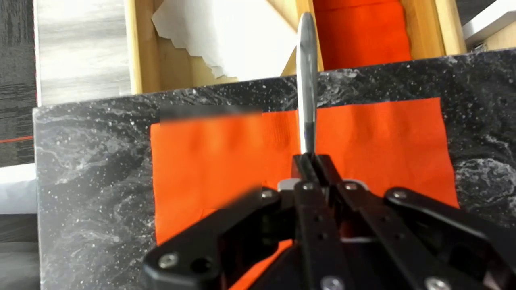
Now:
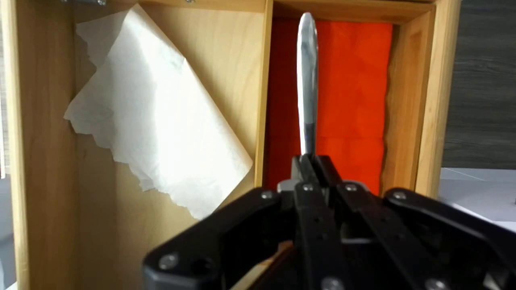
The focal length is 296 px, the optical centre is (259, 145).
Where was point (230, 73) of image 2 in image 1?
out of view
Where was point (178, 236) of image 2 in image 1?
on the gripper
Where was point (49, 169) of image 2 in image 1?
[147, 48]
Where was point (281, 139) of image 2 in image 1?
[319, 15]
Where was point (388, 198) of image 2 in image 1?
on the gripper
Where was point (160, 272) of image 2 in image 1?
on the gripper
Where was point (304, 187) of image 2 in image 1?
on the gripper
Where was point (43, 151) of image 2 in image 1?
[143, 30]
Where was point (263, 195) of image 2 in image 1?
on the gripper
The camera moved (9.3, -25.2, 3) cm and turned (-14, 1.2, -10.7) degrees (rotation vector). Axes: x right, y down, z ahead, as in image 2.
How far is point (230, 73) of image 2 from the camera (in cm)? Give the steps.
Same point in image 1: out of view, so can't triangulate
Estimated depth ≈ 32.9 cm
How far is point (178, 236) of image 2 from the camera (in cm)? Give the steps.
Same point in image 1: it moves with the camera, so can't triangulate
Estimated depth ≈ 9.6 cm
